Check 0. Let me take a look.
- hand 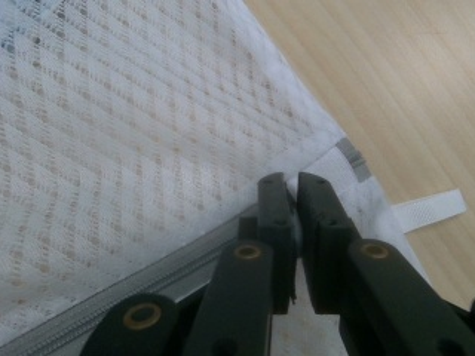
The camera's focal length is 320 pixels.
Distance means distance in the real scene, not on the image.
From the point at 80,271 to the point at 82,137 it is 47 mm.
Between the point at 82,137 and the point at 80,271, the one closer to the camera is the point at 80,271.
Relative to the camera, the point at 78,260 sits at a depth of 105 mm.
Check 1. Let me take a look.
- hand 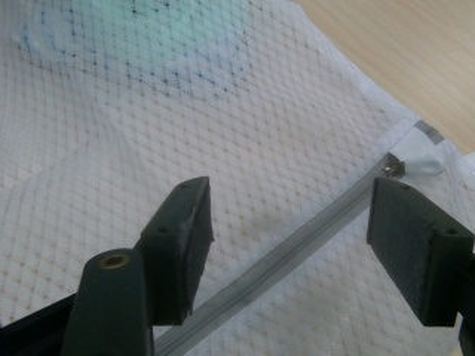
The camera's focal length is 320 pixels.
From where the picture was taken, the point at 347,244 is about 163 mm away.
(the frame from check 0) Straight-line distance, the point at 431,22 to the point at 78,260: 186 mm.
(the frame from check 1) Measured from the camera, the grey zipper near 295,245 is 161 mm away.
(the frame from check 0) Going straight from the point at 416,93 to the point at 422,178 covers 40 mm.
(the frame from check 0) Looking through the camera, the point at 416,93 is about 142 mm away.
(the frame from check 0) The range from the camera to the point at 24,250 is 104 mm.
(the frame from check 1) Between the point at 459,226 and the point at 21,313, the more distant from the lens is the point at 21,313.
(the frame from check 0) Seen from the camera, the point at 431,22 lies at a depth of 153 mm.
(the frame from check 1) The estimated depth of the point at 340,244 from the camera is 163 mm.
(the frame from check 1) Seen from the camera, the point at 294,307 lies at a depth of 150 mm.
